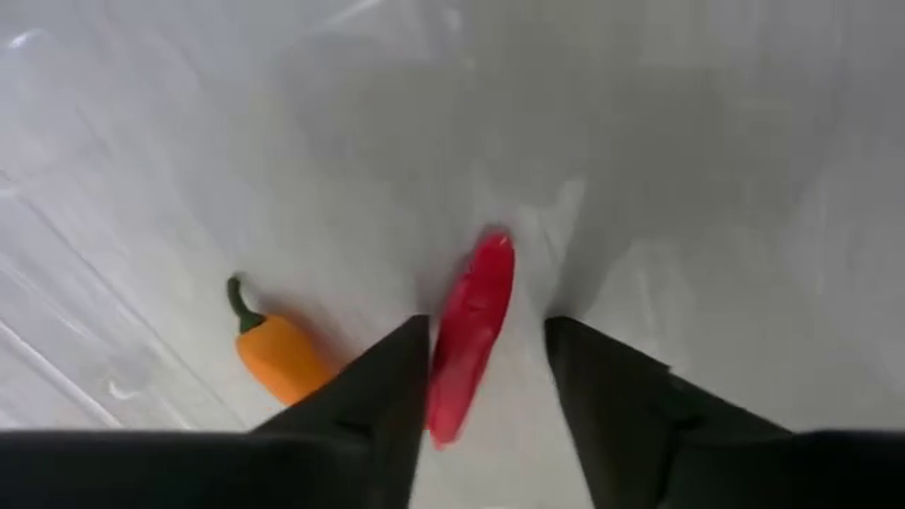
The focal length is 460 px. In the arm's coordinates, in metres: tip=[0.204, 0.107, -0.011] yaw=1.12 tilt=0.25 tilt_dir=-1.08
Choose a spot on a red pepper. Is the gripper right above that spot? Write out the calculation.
Red pepper: at (474, 335)
Going straight down, the gripper lands at: (498, 339)
Gap right in the image ~ -0.004 m
Gap up in the image ~ 0.009 m
Image right, in the arm's axes = (cos(yaw), sin(yaw)) = (cos(1.12), sin(1.12)) = (0.436, 0.900)
Image up, in the arm's axes = (-sin(yaw), cos(yaw)) = (-0.900, 0.436)
Move = gap right * image right + gap up * image up = -0.004 * (0.436, 0.900) + 0.009 * (-0.900, 0.436) = (-0.010, 0.000) m
Goal = tip + move = (0.204, 0.107) + (-0.010, 0.000) = (0.194, 0.107) m
Distance to move = sqrt((-0.010)**2 + 0.000**2) = 0.010 m
Lined up (within 0.02 m)? 0.010 < 0.02, so yes
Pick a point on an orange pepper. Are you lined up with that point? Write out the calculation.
Orange pepper: at (276, 355)
Going straight down, the gripper lands at: (498, 339)
Gap right in the image ~ -0.051 m
Gap up in the image ~ -0.001 m
Image right, in the arm's axes = (cos(yaw), sin(yaw)) = (cos(1.12), sin(1.12)) = (0.436, 0.900)
Image up, in the arm's axes = (-sin(yaw), cos(yaw)) = (-0.900, 0.436)
Move = gap right * image right + gap up * image up = -0.051 * (0.436, 0.900) + (-0.001) * (-0.900, 0.436) = (-0.021, -0.046) m
Goal = tip + move = (0.204, 0.107) + (-0.021, -0.046) = (0.183, 0.061) m
Distance to move = sqrt((-0.021)**2 + (-0.046)**2) = 0.051 m
Lined up (within 0.02 m)? 0.051 >= 0.02, so no
